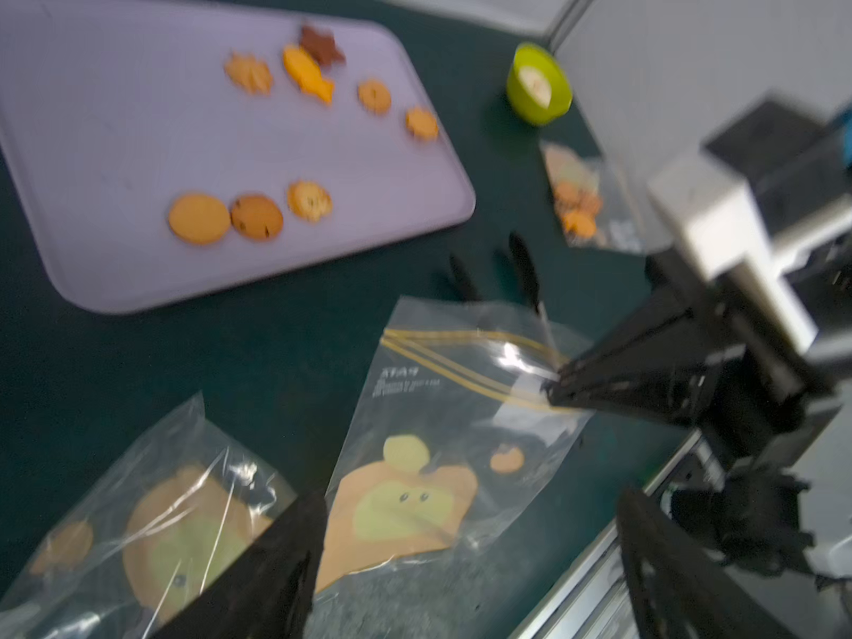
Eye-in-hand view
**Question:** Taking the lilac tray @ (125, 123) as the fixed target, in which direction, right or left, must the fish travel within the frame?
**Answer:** left

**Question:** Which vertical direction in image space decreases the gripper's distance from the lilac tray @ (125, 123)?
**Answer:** up

